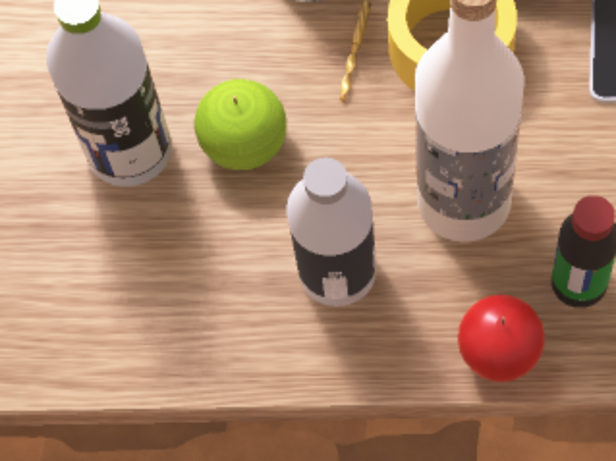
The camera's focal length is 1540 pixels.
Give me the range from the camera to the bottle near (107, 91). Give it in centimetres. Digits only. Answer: 112.9
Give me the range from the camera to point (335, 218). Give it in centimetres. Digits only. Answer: 108.8
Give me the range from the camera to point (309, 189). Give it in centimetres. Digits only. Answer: 106.7
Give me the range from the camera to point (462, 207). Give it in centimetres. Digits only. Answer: 116.2
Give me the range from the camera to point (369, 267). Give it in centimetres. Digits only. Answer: 117.1
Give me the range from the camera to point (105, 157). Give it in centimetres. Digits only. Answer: 121.7
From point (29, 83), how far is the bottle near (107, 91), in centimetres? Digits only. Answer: 19.9
